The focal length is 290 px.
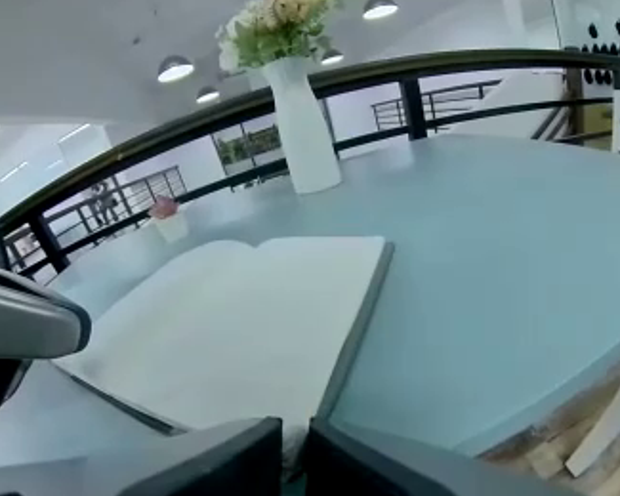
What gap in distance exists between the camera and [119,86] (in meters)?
3.884

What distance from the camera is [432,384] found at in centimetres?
12.4

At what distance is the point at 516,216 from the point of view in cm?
24.7

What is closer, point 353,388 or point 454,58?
point 353,388

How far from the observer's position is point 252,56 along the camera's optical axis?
43.4 cm

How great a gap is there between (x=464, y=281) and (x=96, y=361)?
286mm

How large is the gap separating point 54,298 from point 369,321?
0.595 ft

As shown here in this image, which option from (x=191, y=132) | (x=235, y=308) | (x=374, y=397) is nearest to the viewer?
(x=374, y=397)

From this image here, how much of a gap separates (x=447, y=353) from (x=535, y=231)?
0.528 feet

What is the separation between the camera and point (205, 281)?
0.266 metres

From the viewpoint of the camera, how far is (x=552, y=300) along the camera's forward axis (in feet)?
0.473

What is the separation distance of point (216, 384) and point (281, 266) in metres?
0.126

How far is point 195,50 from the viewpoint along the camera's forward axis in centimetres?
412.8

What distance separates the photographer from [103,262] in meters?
0.546

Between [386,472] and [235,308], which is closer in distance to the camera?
[386,472]

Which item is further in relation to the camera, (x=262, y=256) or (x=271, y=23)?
(x=271, y=23)

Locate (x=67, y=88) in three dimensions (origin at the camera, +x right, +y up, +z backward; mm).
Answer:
(-3138, 2182, -2878)

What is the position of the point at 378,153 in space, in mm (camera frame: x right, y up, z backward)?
(179, 249, -735)

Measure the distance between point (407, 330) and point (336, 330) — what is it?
42 mm

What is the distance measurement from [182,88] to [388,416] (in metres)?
6.138

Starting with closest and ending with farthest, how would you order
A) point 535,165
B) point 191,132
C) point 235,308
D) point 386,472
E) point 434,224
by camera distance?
point 386,472 → point 235,308 → point 434,224 → point 535,165 → point 191,132

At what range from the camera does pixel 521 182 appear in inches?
12.60

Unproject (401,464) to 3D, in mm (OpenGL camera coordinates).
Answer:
(25, -58, -64)
